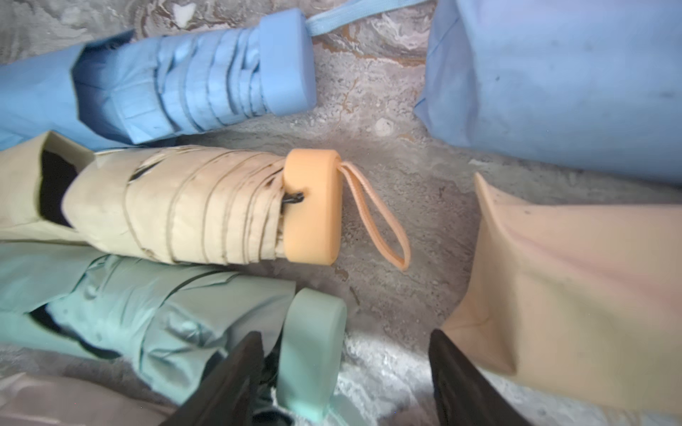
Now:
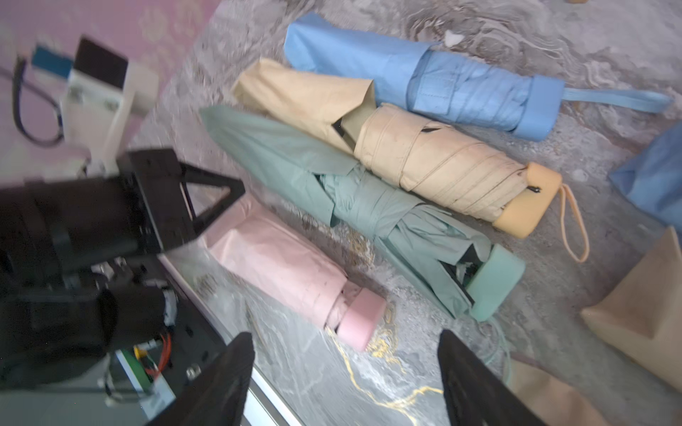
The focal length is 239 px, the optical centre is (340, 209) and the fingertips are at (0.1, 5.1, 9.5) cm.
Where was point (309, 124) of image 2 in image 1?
[20, 231]
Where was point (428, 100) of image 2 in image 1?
[141, 123]
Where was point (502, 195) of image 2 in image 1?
[262, 226]
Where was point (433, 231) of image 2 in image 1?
[174, 346]
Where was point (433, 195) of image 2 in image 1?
[200, 259]
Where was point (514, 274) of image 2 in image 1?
[322, 333]
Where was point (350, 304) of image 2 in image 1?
out of view
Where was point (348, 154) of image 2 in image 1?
[87, 247]
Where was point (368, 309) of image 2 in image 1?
out of view
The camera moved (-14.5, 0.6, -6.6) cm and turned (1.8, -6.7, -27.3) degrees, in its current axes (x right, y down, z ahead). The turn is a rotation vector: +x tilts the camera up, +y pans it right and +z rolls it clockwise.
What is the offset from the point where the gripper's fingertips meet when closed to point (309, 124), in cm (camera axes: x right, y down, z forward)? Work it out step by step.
Match in image 1: (20, 231)
Lens distortion: small
With the camera's turn undone = (20, 231) rotated by (-1.8, 6.7, 27.3) degrees = (108, 111)
Parallax in x = 108 − 309 = -201 px
Pixels from centre = 108 − 340 = -232 px
Depth = (focal length × move right − pixels from centre × move ahead) ÷ parallax = (239 × (-14.5) − (-232) × (-6.6)) ÷ (-201) = (-3465.5 − 1531.2) ÷ (-201) = -4996.7 ÷ (-201) = 24.9 cm
Right of the camera ≈ -3.3 cm
Down from the camera ≈ -8.2 cm
Offset = (right, down, depth) − fingertips = (-3.3, -8.2, 24.9) − (0.1, 5.1, 9.5) = (-3.4, -13.3, 15.4) cm
Between the fingers? no
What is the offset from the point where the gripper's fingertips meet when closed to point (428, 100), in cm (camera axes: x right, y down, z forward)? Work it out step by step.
Match in image 1: (141, 123)
Lens distortion: small
With the camera's turn undone = (141, 123) rotated by (-1.8, 6.7, 27.3) degrees = (239, 69)
Parallax in x = 239 − 428 = -189 px
Pixels from centre = 239 − 340 = -101 px
Depth = (focal length × move right − pixels from centre × move ahead) ÷ parallax = (239 × (-14.5) − (-101) × (-6.6)) ÷ (-189) = (-3465.5 − 666.6) ÷ (-189) = -4132.1 ÷ (-189) = 21.9 cm
Right of the camera ≈ 8.1 cm
Down from the camera ≈ -9.3 cm
Offset = (right, down, depth) − fingertips = (8.1, -9.3, 21.9) − (0.1, 5.1, 9.5) = (8.0, -14.4, 12.4) cm
Between the fingers? no
